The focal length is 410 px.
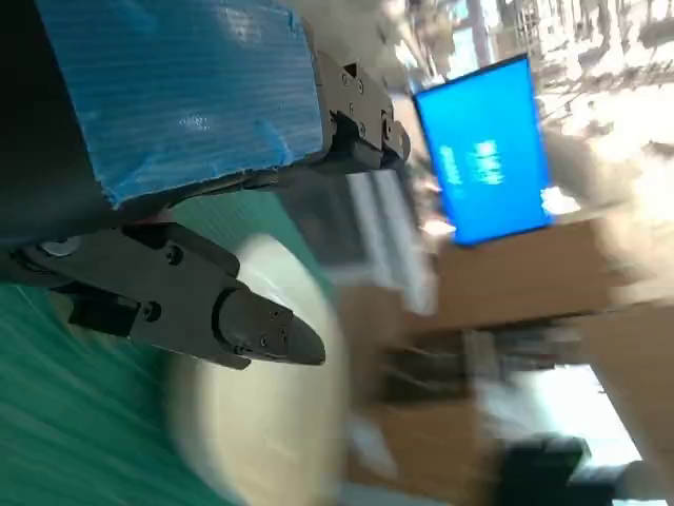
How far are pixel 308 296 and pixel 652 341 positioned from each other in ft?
10.265

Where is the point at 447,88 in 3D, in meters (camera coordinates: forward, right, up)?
(1.261, 0.342, 0.514)

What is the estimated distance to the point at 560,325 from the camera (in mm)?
3181

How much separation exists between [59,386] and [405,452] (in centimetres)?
253.1

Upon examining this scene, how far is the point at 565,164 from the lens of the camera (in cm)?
448.3

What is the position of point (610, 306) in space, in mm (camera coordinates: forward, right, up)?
(3217, 2161, -398)

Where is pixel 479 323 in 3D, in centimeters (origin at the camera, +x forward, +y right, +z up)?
(354.0, 123.9, -57.9)

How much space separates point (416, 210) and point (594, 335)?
2.203 m

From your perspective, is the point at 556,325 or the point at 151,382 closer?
the point at 151,382

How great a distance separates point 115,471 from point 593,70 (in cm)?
484.9

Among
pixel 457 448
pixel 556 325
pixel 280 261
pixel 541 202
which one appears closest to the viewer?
pixel 280 261

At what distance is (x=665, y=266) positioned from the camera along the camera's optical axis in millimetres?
3631

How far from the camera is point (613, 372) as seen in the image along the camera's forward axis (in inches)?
102.42

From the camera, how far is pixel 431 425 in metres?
2.604

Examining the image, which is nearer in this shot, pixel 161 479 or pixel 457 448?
pixel 161 479

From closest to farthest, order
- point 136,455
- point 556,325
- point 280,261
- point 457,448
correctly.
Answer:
point 136,455 < point 280,261 < point 457,448 < point 556,325

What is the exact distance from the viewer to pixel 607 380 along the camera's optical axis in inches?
101.41

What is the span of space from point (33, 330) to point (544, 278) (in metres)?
3.830

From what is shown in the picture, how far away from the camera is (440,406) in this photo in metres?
2.744

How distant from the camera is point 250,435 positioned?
38.6 cm

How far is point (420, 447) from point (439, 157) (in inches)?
72.30

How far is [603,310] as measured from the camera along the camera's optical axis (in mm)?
3213
